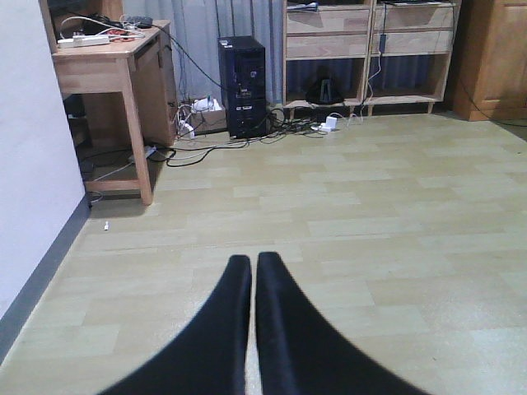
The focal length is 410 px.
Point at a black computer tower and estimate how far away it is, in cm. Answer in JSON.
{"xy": [242, 55], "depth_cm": 247.1}
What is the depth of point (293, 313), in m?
0.084
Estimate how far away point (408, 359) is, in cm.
116.4
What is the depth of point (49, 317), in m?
1.346
